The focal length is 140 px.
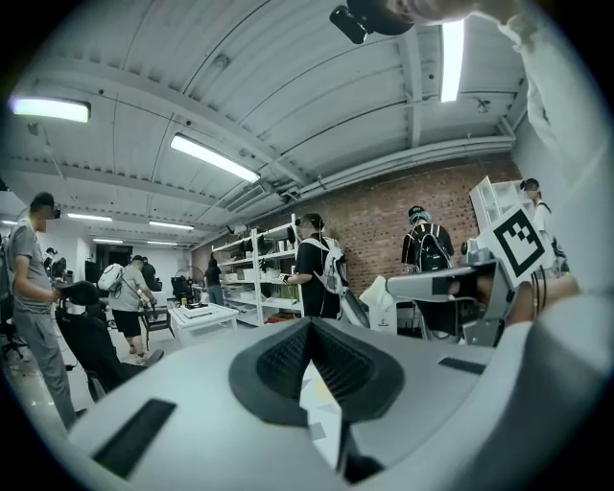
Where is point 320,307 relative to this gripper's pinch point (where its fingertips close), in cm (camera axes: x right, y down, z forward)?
(12.2, 48.0, 107.1)

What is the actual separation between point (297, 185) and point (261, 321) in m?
2.556

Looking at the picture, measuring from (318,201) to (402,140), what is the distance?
1.772 m

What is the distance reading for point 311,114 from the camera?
135.0cm

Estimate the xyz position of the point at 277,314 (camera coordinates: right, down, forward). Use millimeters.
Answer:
(-557, 1367, 2685)

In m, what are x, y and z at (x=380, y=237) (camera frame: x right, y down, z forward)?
(1.145, -0.125, 2.071)

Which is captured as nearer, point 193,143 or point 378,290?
point 378,290

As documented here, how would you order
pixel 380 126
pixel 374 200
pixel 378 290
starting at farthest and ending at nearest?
pixel 374 200 → pixel 380 126 → pixel 378 290

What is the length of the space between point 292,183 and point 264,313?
2471 millimetres

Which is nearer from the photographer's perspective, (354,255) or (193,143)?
(193,143)

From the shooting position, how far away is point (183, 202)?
2.740 m

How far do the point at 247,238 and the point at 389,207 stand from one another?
258.0cm

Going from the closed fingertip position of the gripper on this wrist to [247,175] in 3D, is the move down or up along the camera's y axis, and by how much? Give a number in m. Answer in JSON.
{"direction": "up", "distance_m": 1.014}

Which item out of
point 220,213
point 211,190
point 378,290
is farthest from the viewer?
point 220,213

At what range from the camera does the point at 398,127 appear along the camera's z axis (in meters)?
1.459

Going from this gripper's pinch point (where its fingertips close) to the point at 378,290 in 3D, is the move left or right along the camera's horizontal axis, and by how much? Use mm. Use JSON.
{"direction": "right", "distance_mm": 96}

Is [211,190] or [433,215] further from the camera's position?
[211,190]

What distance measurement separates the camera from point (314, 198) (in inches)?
107.89

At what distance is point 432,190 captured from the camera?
1.659 meters

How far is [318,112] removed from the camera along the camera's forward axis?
52.22 inches

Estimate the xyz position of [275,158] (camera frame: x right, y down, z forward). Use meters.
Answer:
(-0.429, -1.247, 1.869)

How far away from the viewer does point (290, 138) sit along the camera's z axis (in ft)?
5.573

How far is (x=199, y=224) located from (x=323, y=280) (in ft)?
15.664

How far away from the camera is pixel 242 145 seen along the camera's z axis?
1461mm

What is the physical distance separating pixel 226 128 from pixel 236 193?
1773 millimetres

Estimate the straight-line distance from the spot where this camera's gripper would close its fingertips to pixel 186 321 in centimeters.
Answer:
148.7

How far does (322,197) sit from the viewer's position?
264.5 centimetres
